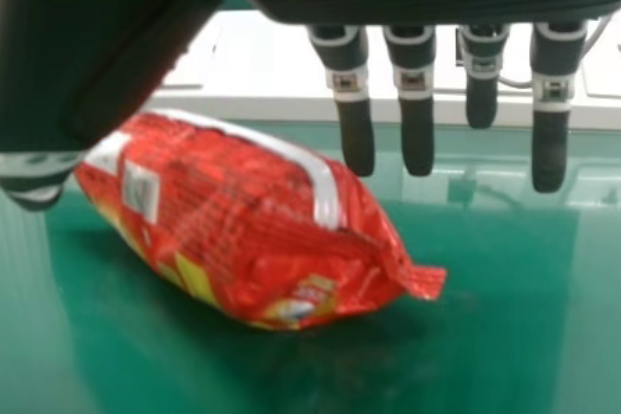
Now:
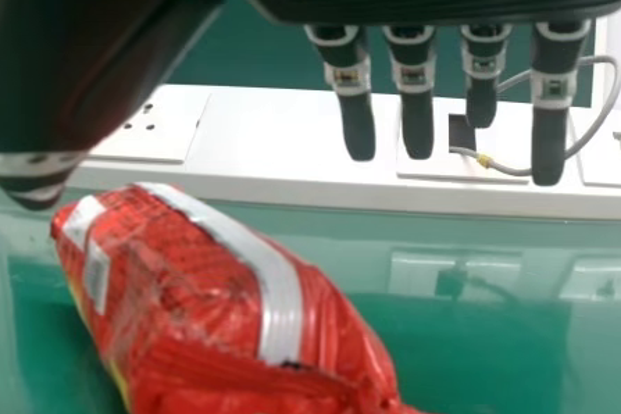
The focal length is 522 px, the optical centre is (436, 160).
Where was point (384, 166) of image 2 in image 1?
hidden
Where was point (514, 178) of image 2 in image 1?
[520, 90]
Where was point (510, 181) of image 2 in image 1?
[516, 92]
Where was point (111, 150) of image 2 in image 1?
hidden
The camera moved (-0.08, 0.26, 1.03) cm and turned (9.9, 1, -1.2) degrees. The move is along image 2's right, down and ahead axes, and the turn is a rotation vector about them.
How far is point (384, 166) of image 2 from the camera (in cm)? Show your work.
In image 1: hidden, so can't triangulate
Depth ≈ 40.0 cm
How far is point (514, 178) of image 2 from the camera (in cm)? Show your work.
In image 1: (520, 90)
Lens distortion: small
With the camera's turn undone = (520, 90) rotated by (-9.9, -1, 1.2) degrees = (511, 182)
Disparity in y = 182 − 178 = 4 px, too small to triangulate
Depth ≈ 40.0 cm
